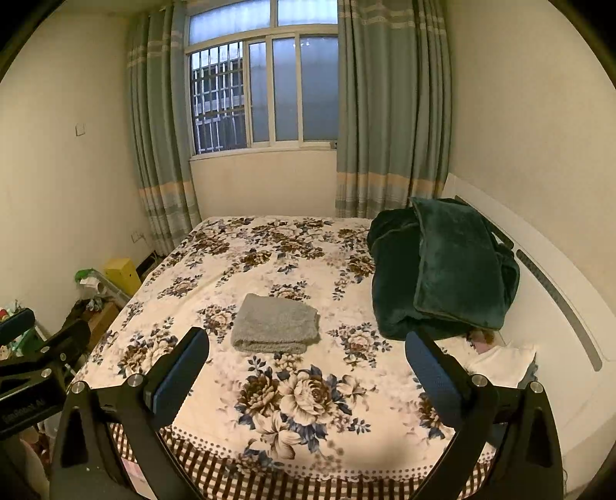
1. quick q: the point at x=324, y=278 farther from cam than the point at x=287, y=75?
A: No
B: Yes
A
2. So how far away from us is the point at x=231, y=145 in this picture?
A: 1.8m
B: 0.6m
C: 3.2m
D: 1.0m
A
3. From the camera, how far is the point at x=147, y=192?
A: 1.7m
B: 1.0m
A
